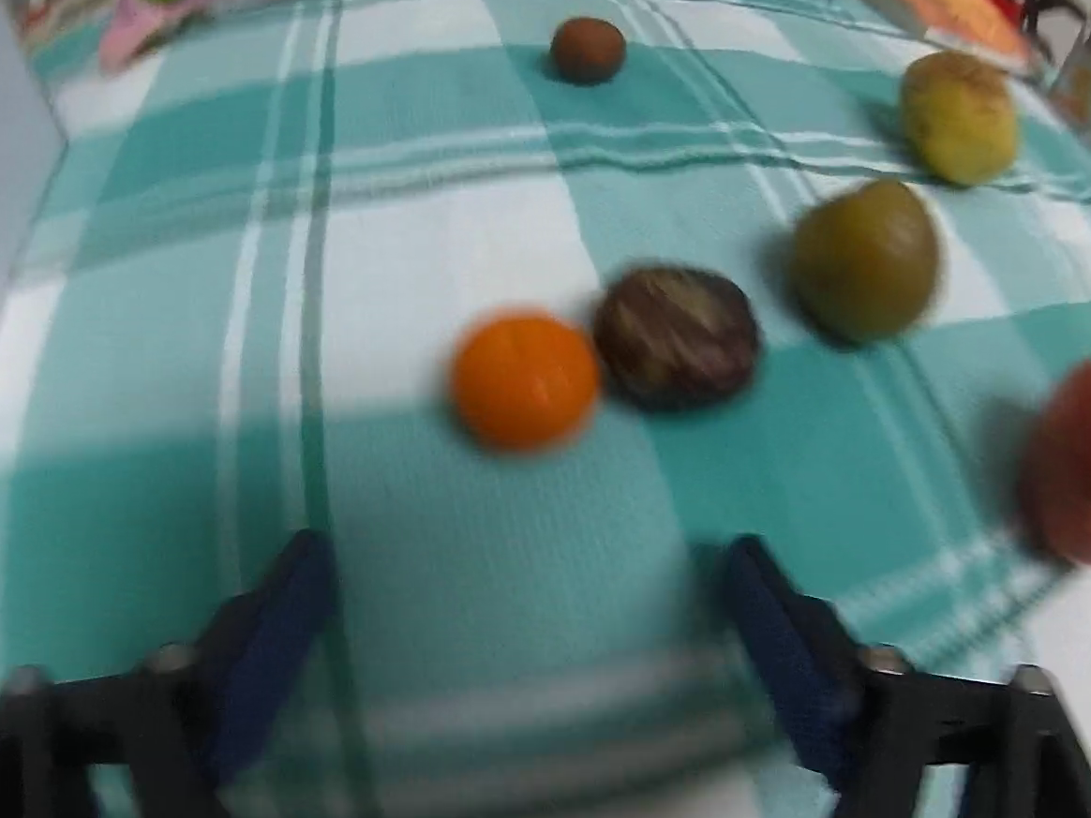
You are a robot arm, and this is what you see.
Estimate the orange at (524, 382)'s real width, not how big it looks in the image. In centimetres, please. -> 3.2 centimetres
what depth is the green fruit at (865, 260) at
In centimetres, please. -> 12.8 centimetres
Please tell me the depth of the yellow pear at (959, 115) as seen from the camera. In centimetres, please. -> 17.4 centimetres
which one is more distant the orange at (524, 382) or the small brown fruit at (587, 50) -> The small brown fruit
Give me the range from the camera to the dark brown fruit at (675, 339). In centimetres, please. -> 12.4 centimetres
